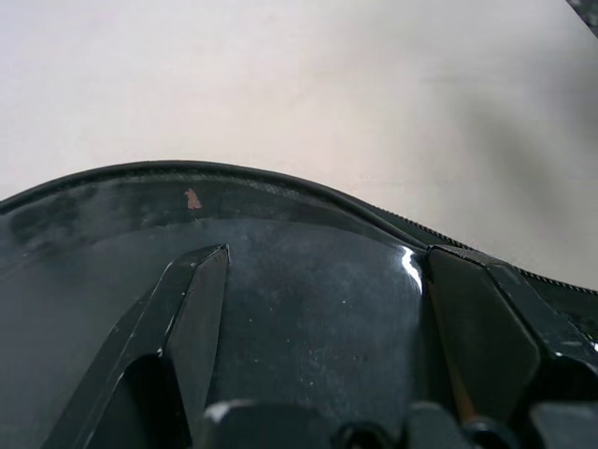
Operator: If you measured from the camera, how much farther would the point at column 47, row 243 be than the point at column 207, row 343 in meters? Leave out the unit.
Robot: 0.028
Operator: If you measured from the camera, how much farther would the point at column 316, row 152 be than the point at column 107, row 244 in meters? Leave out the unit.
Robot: 0.036
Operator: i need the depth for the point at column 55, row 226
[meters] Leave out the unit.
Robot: 0.111
